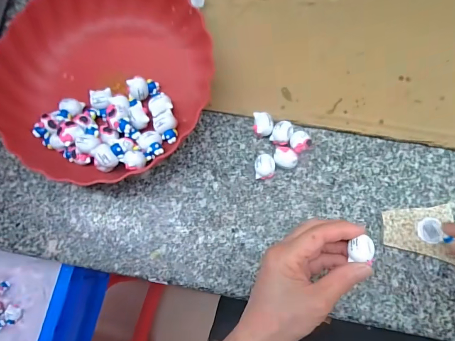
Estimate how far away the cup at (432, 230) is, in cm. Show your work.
Opposite edges: (416, 232), (444, 232)
Real size ≈ 2.8 cm
Size in pixels = 444 - 416 = 28 px
Focal length ≈ 320 px
Depth = focal length * real size / size in pixels = 320 * 2.8 / 28 = 32.0 cm
